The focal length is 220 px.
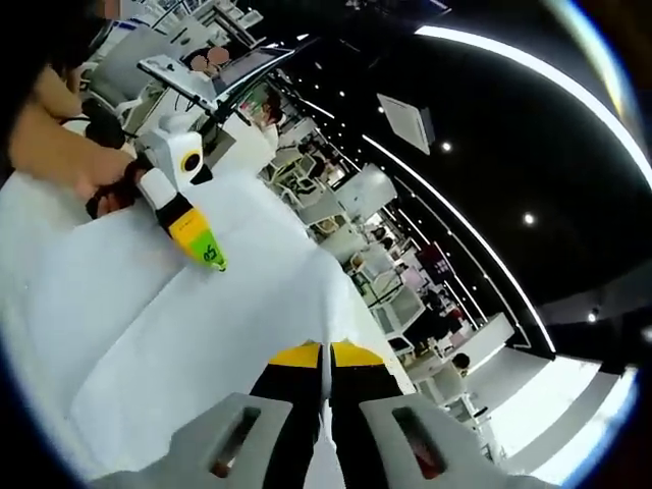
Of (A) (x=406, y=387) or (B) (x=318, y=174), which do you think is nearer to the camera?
(A) (x=406, y=387)

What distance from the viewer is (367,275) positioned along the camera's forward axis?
3.682 m

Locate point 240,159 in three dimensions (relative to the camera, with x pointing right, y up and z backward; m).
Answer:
(-0.805, 0.829, -1.791)

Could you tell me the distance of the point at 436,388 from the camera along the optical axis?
1.720 meters

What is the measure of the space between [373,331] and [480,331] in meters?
5.200

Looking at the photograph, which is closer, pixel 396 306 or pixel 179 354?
pixel 179 354

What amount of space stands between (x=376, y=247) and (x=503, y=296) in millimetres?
3490

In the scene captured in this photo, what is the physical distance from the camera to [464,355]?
1880 mm

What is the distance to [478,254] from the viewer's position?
13.825 feet

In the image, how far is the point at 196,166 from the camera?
177 millimetres

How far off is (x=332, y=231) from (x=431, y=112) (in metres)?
2.584

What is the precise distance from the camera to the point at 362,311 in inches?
34.38

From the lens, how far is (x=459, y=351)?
411.9 centimetres

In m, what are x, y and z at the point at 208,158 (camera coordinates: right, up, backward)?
(-1.101, 0.830, -1.661)

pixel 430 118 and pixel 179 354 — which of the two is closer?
pixel 179 354

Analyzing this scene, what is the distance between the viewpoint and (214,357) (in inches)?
3.89

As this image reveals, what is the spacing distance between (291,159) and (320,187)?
1.623 m
